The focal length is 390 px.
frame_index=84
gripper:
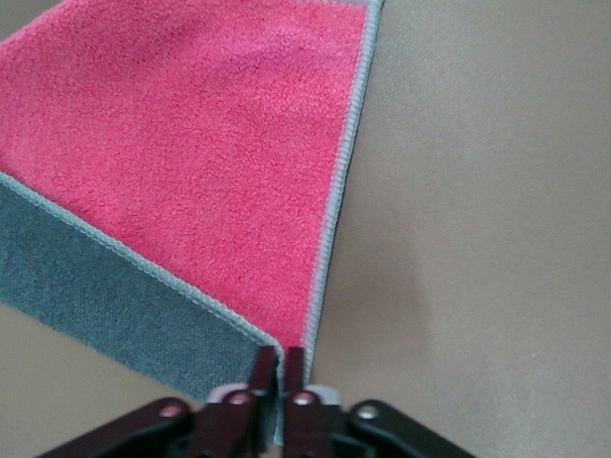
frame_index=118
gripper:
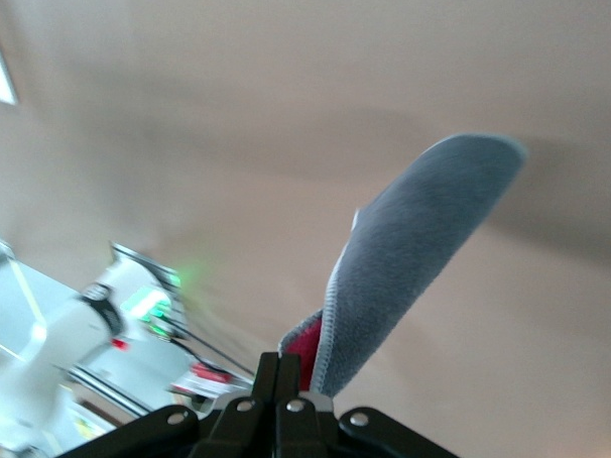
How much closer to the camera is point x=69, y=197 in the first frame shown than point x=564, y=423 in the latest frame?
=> 36.5 centimeters.
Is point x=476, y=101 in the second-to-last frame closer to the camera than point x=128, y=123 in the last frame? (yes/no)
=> Yes.
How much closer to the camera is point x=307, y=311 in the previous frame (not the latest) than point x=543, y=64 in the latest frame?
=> 21.2 centimeters.
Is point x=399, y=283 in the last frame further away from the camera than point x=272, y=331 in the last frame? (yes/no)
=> No.
